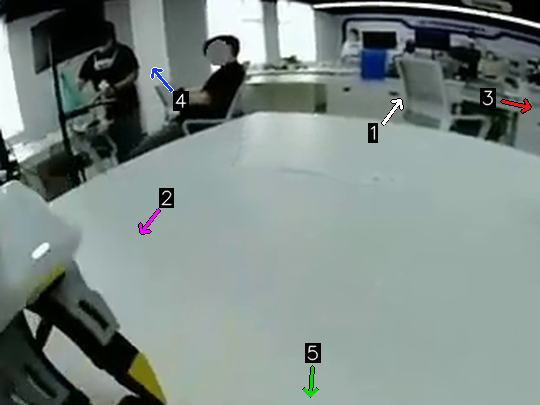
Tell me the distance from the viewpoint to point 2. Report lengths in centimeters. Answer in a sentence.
In this image, the depth of point 2 is roughly 49.8 centimeters.

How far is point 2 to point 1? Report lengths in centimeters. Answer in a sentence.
The real-world distance between point 2 and point 1 is approximately 232.7 centimeters.

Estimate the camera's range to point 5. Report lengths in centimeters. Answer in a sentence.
From where the picture was taken, point 5 is about 21.9 centimeters away.

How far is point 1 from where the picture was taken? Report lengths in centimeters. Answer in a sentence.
Point 1 appears at a camera distance of 236.4 centimeters.

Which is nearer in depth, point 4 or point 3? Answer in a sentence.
Of the two, point 4 and point 3, the one nearest the camera is point 3.

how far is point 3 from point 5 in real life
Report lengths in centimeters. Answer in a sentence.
Taking depth into account, point 5 and point 3 are 302.4 centimeters apart.

